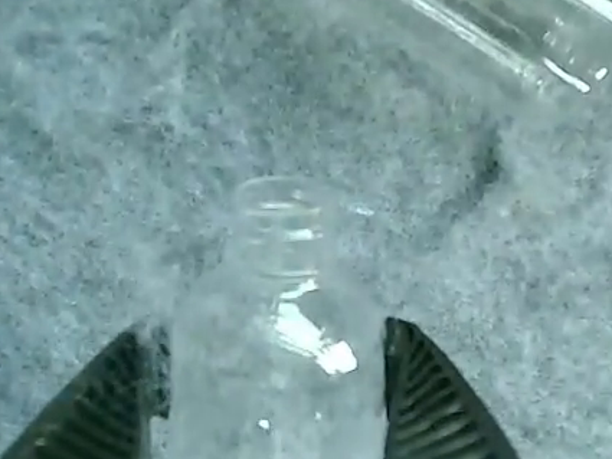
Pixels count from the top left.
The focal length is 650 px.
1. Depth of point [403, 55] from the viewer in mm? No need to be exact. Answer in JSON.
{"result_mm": 181}
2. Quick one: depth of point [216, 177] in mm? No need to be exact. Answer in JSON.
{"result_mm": 175}
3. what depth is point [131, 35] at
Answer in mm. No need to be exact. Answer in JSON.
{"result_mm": 172}
